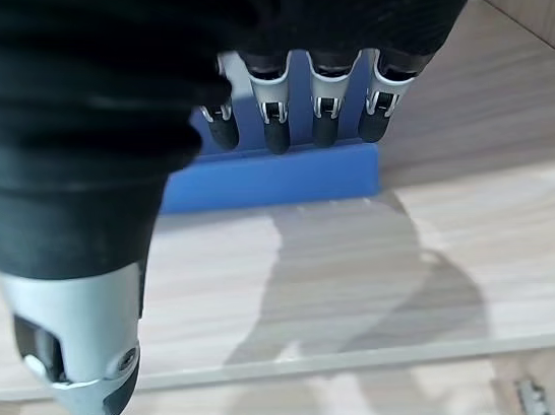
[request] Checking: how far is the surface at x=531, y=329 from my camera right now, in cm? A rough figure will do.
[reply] 14 cm
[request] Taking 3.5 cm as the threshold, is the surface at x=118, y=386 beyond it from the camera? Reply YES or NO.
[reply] YES
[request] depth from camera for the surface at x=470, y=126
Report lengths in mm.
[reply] 233 mm
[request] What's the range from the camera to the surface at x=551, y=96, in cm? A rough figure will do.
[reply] 24 cm
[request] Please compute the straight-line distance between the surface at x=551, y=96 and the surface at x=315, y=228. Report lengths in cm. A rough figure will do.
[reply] 20 cm
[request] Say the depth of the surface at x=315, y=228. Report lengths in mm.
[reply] 198 mm
